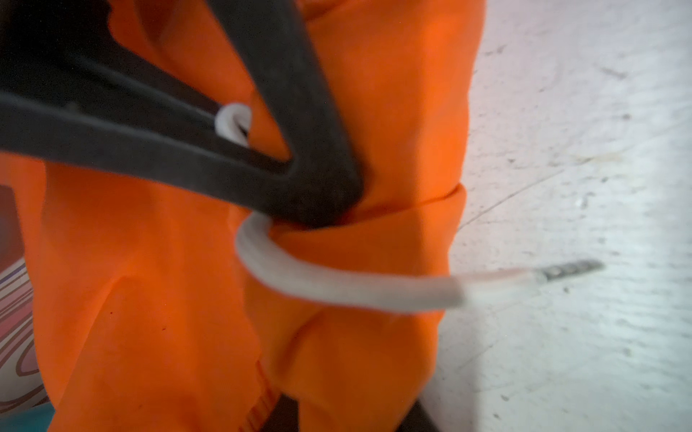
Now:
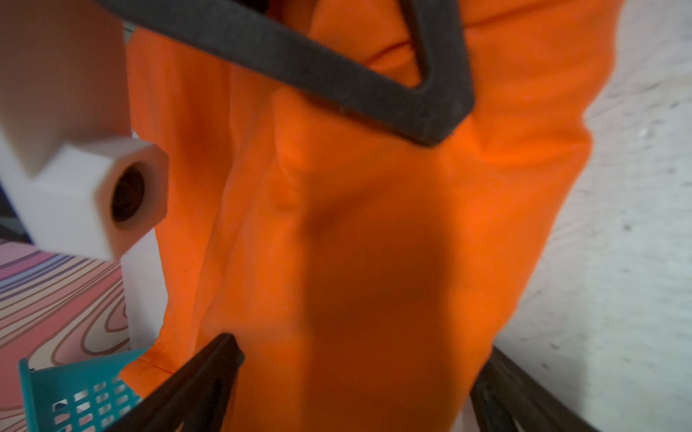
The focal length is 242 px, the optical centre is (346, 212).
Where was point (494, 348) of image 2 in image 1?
moved
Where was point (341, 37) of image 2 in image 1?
moved
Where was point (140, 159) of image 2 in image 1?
moved
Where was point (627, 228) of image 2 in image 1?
[566, 291]
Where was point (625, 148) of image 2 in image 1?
[564, 216]
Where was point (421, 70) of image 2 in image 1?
moved
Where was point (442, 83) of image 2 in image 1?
moved
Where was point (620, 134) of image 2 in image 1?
[560, 202]
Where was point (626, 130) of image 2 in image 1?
[565, 199]
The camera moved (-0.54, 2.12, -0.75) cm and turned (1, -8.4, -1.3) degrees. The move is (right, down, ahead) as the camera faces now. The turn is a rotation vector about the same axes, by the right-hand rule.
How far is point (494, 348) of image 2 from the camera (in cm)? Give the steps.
Same point in image 1: it moved, so can't triangulate
Depth by eye ≈ 8.4 cm
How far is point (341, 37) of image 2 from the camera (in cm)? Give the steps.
Same point in image 1: it moved, so can't triangulate
Depth by eye ≈ 6.4 cm
